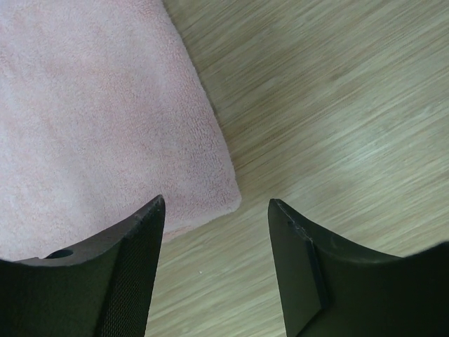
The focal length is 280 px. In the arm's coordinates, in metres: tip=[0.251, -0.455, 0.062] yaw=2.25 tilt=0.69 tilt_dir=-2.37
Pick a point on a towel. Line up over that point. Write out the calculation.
Towel: at (109, 128)
Spot straight below the gripper: (223, 186)
Error right in the picture ≈ -0.075 m
Error up in the picture ≈ 0.039 m
Picture right, in the arm's axes = (cos(yaw), sin(yaw)) = (cos(2.25), sin(2.25)) = (-0.628, 0.778)
Picture up, in the arm's axes = (-sin(yaw), cos(yaw)) = (-0.778, -0.628)
Move = error right × picture right + error up × picture up = -0.075 × (-0.628, 0.778) + 0.039 × (-0.778, -0.628) = (0.017, -0.083) m
Target = tip + move = (0.251, -0.455) + (0.017, -0.083) = (0.268, -0.538) m
Distance to move = √(0.017² + (-0.083)²) = 0.085 m
Lined up before the move (within 0.02 m)? 0.085 ≥ 0.02, so no
